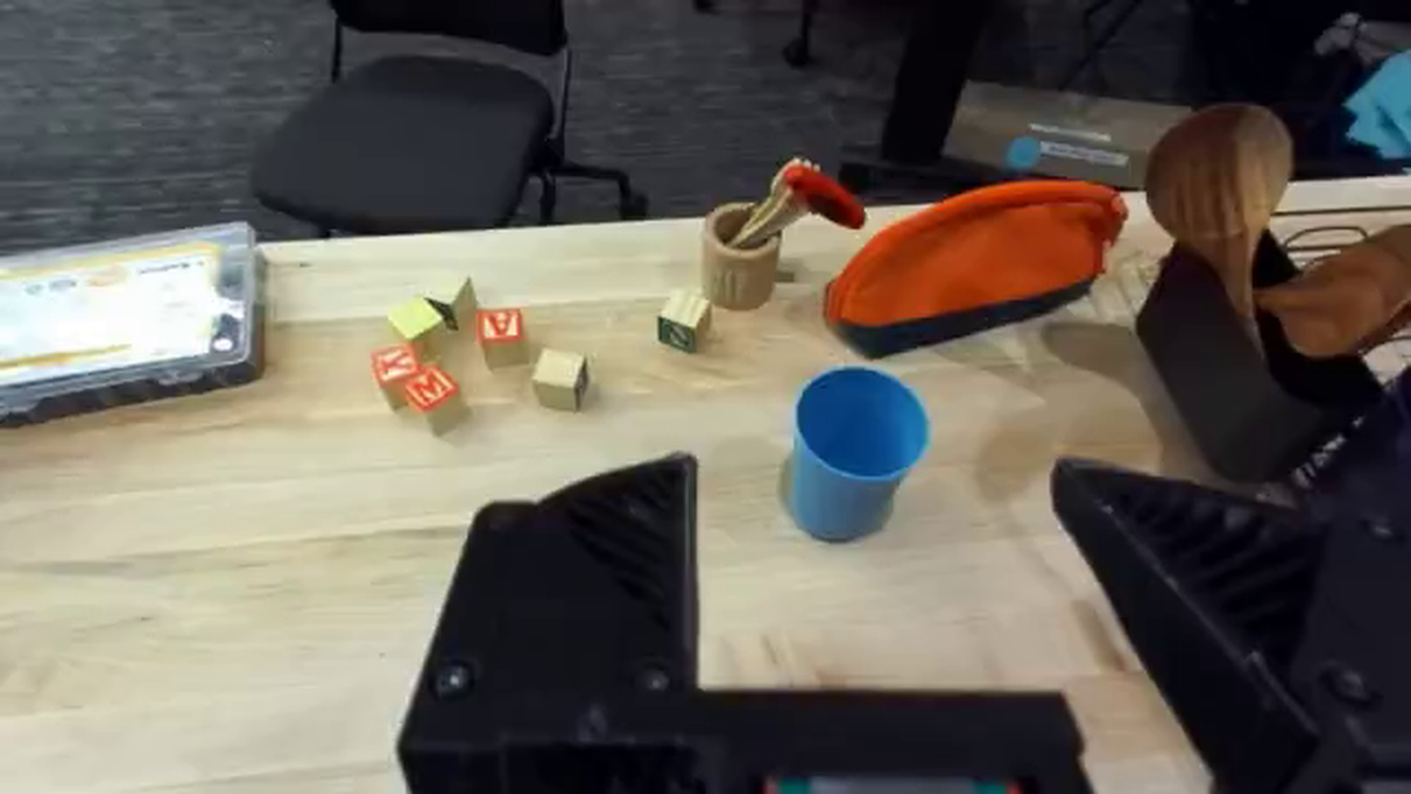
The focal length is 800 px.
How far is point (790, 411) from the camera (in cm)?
57.7
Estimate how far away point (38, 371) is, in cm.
53.5
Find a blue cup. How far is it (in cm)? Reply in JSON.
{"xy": [856, 451], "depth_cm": 51.9}
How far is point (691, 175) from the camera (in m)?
2.021
